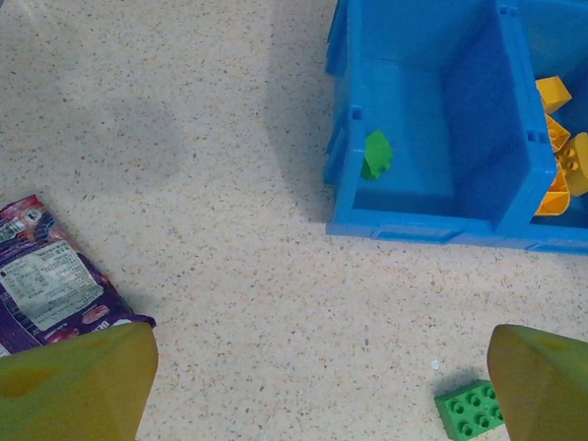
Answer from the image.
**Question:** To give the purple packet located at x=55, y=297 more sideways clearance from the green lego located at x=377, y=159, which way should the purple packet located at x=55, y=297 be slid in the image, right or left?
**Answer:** left

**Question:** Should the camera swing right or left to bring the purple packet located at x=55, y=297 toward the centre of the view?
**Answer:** left

